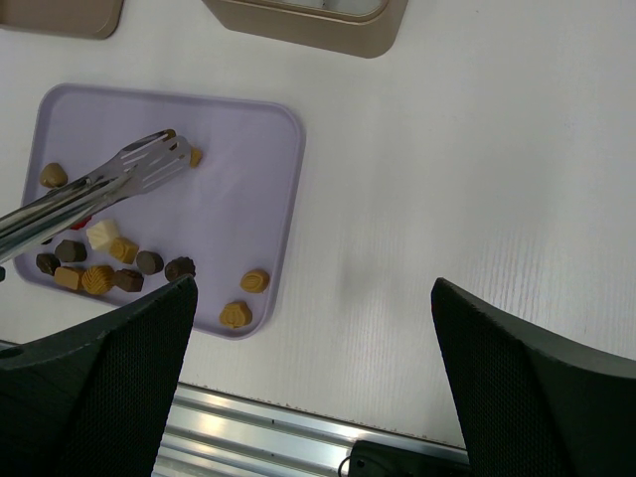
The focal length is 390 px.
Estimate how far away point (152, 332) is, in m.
0.11
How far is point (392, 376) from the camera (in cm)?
32.7
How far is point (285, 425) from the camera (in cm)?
34.9
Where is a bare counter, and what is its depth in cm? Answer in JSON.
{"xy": [477, 199], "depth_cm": 31.7}
